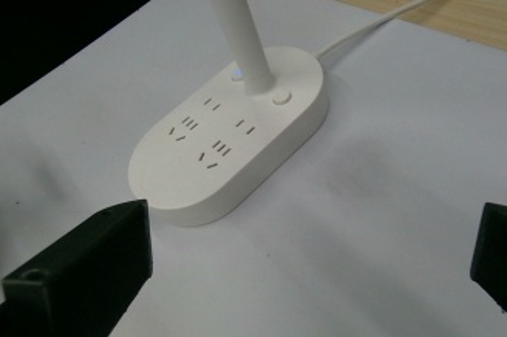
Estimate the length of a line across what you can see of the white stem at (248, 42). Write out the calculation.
Physical size ≈ 2.0 cm
Edges: (231, 49), (259, 39)
Size in pixels = sqrt((259 - 231)^2 + (49 - 39)^2) = 30 px
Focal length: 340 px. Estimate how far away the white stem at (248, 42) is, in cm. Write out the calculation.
Depth = focal length * physical size / size in pixels = 340 * 2.0 / 30 = 22.7 cm
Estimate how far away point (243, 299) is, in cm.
21.5
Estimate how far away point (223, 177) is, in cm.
23.3
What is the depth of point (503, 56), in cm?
26.3
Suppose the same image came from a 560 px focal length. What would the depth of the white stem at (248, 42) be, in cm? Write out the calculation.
Depth = focal length * physical size / size in pixels = 560 * 2.0 / 30 = 37.3 cm
